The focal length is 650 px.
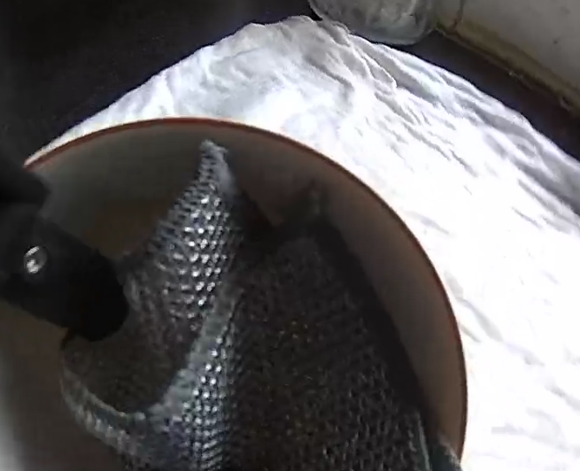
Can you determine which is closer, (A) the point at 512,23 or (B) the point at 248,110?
(B) the point at 248,110

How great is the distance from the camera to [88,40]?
0.334m

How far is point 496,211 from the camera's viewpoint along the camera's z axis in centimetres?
29.5

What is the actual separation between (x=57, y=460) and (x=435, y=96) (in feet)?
0.971

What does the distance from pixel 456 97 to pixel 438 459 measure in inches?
11.36

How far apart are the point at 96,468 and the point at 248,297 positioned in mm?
49

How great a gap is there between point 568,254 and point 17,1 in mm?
330

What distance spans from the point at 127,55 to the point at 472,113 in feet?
0.613

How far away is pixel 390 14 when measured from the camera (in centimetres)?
37.8

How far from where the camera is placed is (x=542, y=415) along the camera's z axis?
0.218m

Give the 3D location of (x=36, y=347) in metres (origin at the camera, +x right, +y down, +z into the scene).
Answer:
(-0.051, 0.022, 0.126)

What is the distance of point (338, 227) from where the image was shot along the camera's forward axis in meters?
0.119

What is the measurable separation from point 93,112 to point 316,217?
0.651ft

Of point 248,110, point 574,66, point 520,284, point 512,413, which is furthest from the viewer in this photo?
point 574,66

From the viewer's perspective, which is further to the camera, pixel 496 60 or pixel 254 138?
pixel 496 60

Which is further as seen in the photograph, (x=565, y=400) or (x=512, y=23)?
(x=512, y=23)

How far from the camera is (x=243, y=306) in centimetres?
11.6

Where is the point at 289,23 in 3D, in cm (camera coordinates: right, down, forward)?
(0.2, -12.2, 36.8)

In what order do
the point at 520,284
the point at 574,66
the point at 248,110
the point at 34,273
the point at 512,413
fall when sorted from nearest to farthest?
the point at 34,273 < the point at 512,413 < the point at 520,284 < the point at 248,110 < the point at 574,66

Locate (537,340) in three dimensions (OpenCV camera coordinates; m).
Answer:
(0.096, 0.037, 0.242)

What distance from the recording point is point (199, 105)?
304 mm

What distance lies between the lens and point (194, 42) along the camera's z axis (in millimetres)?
351

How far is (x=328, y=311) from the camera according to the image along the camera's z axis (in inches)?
4.56
